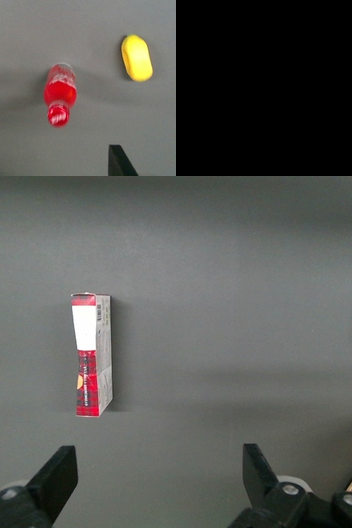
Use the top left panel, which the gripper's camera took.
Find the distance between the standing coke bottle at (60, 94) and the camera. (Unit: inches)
13.2 inches

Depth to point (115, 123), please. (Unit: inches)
20.1 inches

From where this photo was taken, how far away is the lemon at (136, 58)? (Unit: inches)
16.5 inches

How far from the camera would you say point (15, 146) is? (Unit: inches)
19.9 inches

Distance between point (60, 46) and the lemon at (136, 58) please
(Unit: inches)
5.5 inches

